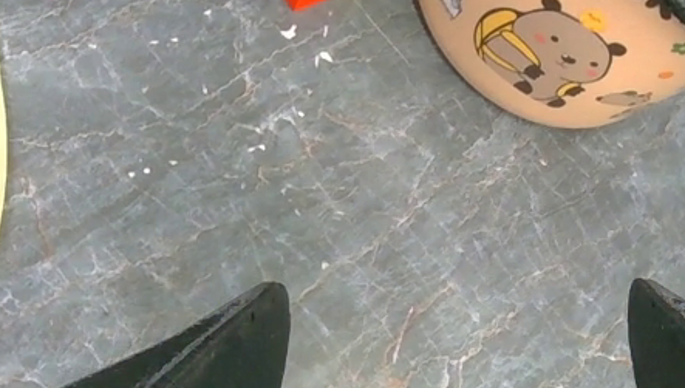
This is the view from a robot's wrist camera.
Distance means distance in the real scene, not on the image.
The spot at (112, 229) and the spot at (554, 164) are two hundred seventy-four millimetres apart.
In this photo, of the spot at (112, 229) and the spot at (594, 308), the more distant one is the spot at (594, 308).
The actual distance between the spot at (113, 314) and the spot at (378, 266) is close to one hundred thirty-seven millimetres.
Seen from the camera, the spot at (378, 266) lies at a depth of three hundred eighty-six millimetres.
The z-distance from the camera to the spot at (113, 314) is three hundred forty-two millimetres.
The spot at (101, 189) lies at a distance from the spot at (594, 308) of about three hundred millimetres.
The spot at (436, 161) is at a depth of four hundred sixteen millimetres.
